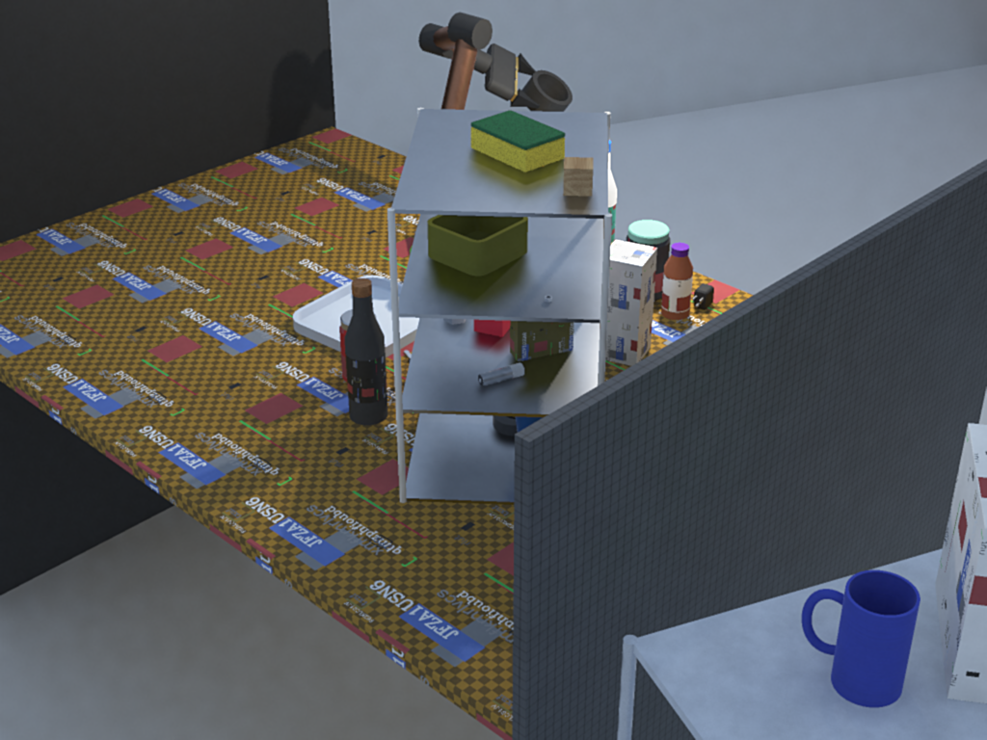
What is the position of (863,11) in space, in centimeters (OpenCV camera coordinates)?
(142.5, -138.4, 552.2)

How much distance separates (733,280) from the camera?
426.3 centimetres

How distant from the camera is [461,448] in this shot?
2.131 metres

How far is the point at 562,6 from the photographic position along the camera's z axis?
16.458 feet

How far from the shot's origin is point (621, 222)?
4611 millimetres

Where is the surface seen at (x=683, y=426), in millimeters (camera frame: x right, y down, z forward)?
(216, 64, 1627)

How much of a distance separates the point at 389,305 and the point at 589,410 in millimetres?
1089

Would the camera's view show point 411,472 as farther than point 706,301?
No

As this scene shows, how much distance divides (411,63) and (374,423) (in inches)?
115.50

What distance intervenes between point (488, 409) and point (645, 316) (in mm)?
475

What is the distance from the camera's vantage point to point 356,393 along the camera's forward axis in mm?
2169

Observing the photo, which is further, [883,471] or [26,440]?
[26,440]

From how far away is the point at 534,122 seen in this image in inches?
76.41

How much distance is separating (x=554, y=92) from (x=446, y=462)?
1.176 m

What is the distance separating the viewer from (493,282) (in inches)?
76.54

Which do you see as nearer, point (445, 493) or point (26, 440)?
point (445, 493)

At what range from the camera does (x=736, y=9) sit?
17.383 ft

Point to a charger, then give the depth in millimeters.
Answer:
(704, 296), 2488 millimeters
